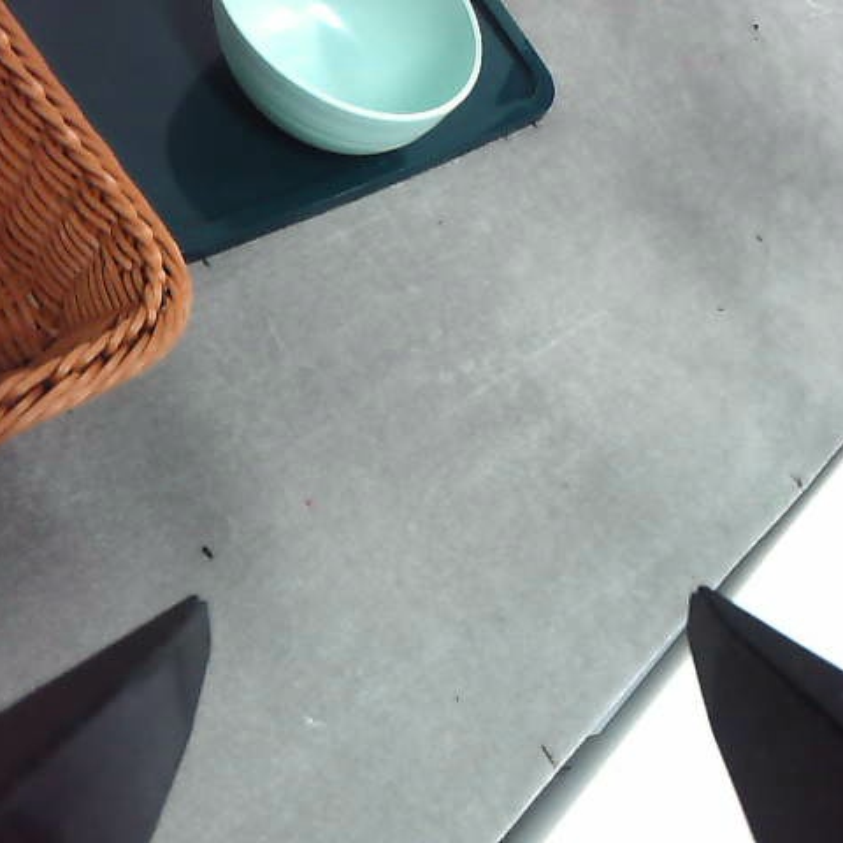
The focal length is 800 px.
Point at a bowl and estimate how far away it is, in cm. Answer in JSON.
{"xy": [355, 78], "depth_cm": 40.4}
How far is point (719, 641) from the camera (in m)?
0.11
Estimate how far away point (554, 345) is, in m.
0.40
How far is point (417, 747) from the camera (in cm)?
30.5
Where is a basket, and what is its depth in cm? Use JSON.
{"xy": [50, 288], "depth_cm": 28.6}
